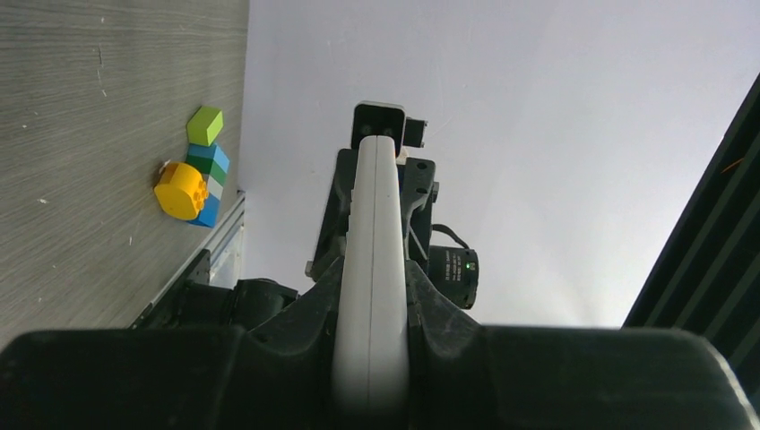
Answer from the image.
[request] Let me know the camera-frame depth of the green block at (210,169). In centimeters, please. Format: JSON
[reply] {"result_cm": 47.1}
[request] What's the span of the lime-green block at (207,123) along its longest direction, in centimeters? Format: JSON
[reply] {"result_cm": 5.6}
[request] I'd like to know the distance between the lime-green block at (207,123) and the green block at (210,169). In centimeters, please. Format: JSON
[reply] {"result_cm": 5.6}
